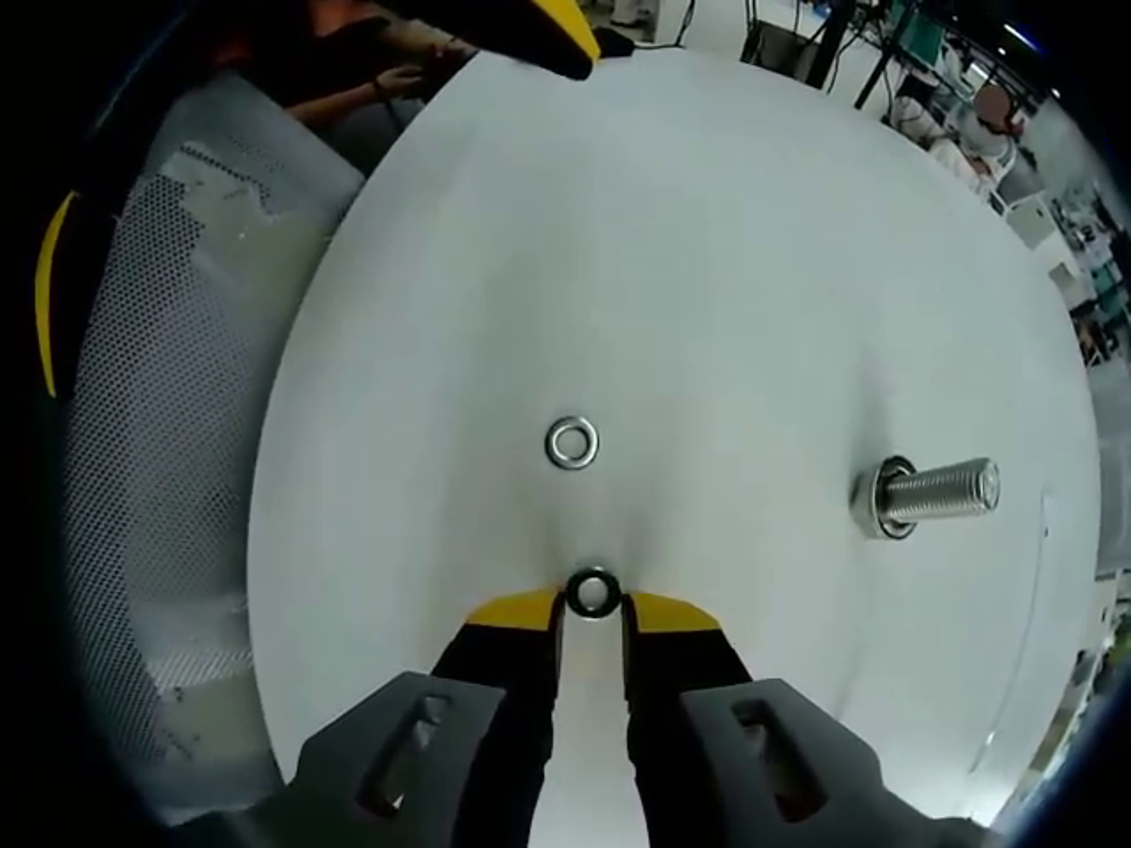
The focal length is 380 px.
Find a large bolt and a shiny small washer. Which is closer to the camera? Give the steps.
Large bolt: pixel (896, 495), depth ≈ 10.3 cm
Shiny small washer: pixel (568, 424), depth ≈ 13.4 cm
Compare the depths: 10.3 < 13.4
Closer: large bolt
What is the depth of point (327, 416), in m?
0.137
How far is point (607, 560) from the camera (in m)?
0.124
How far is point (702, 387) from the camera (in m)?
0.137
